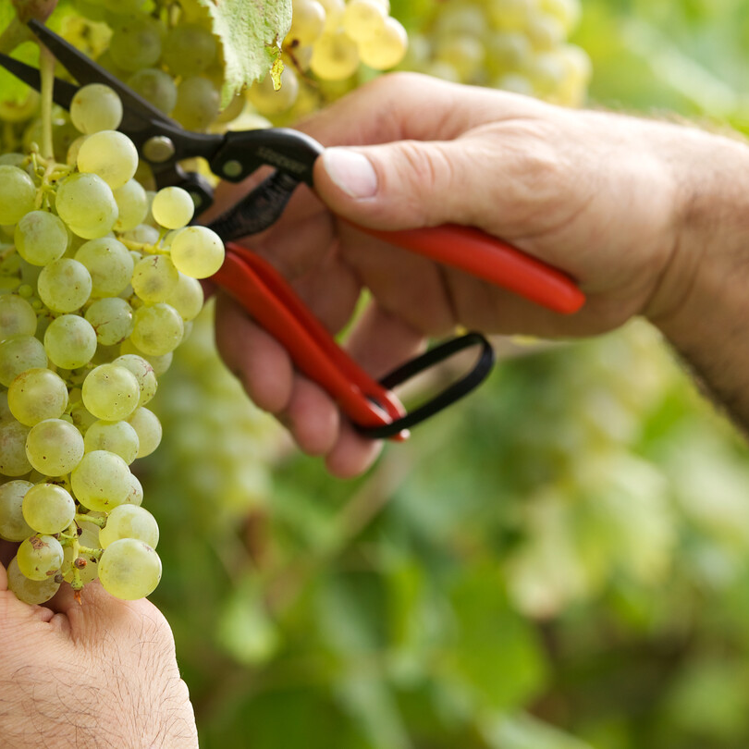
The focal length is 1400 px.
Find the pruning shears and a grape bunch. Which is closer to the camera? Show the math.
Pruning shears: at (265, 280), depth ≈ 46.6 cm
Grape bunch: at (81, 349), depth ≈ 32.4 cm
Depths: 32.4 < 46.6
Closer: grape bunch
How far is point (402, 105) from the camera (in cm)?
47.2
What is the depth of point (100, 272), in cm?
33.1
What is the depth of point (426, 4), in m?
0.53
